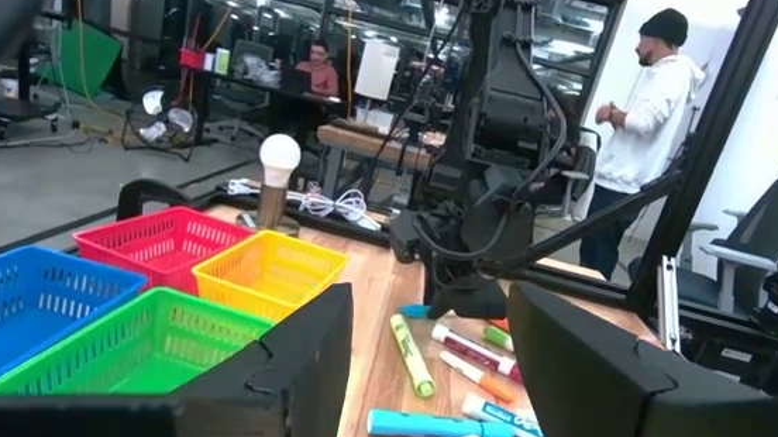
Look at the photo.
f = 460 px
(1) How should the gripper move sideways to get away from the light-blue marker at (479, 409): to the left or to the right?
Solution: left
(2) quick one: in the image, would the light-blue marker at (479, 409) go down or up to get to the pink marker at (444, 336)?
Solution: up
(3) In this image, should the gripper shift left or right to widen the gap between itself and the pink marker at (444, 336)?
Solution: left
